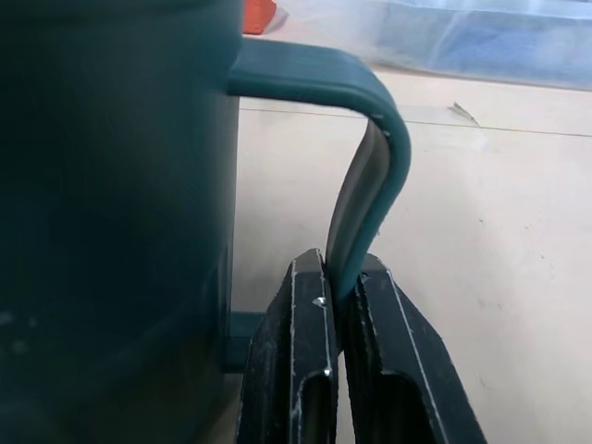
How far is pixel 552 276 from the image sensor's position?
0.472 feet

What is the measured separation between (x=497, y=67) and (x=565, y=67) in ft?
0.162

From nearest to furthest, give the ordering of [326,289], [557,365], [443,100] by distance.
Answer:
1. [326,289]
2. [557,365]
3. [443,100]

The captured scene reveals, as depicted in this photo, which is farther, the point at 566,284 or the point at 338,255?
the point at 566,284

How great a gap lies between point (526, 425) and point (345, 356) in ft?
0.228

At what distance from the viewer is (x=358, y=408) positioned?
67 mm

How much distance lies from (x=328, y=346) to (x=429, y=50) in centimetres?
29.3

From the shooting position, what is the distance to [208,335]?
0.079 meters

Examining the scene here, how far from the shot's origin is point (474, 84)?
27.9 centimetres

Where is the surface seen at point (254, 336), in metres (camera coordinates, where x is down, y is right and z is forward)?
(0.021, -0.007, 0.067)

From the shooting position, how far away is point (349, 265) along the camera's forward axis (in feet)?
0.230

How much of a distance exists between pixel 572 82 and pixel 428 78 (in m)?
0.113

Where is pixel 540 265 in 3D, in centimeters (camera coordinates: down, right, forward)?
(1.8, 10.2, 14.7)

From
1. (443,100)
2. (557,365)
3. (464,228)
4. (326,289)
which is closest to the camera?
(326,289)

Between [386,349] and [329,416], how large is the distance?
14 mm

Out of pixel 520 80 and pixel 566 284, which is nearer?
pixel 566 284

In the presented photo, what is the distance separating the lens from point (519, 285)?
0.140 meters

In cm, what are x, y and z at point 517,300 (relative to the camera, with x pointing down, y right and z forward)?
(2.9, 8.4, 13.5)

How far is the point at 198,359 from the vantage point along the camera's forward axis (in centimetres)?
7.9

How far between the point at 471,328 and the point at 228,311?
8.6cm

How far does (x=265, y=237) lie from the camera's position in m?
0.146

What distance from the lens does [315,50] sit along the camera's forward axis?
0.064m

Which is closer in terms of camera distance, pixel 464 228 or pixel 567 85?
pixel 464 228
